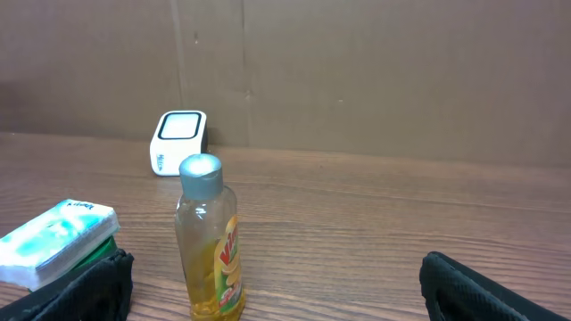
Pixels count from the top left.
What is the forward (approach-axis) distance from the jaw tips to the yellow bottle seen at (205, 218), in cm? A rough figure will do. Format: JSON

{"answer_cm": 11}

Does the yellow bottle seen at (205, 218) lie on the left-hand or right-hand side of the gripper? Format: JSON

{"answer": "left"}

